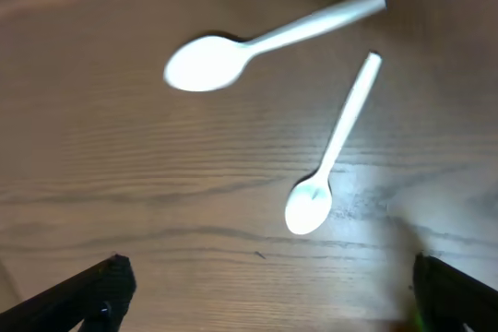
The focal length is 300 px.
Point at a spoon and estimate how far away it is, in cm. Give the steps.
Pixel: (309, 198)
Endpoints: (297, 233), (369, 54)
Span in pixels = √((369 − 297)² + (233 − 54)²) = 193 px
Real span ≈ 16.7 cm
Distance from the camera = focal length × real span ÷ span in pixels = 300 × 16.7 ÷ 193 = 26.0 cm
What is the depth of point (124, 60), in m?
0.27
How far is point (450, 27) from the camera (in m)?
0.20
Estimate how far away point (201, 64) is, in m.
0.25
